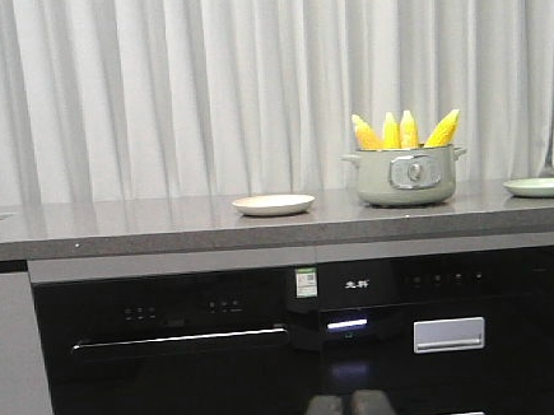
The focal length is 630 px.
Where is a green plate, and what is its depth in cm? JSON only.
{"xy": [545, 187], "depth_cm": 146.4}
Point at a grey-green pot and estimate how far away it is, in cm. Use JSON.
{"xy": [400, 177], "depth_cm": 140.6}
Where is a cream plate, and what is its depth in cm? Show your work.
Position in the image: (273, 204)
Endpoints: (233, 207), (311, 204)
Size in the image = √((311 - 233)² + (207 - 204)²) = 78 px
True size ≈ 17.7 cm
Distance from the camera = focal length × true size / size in the image = 630 × 17.7 / 78 = 143.0 cm
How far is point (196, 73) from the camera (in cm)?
182.5
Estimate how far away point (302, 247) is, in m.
1.336
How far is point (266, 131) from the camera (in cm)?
186.0
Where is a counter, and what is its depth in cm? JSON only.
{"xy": [334, 228], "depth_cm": 132.5}
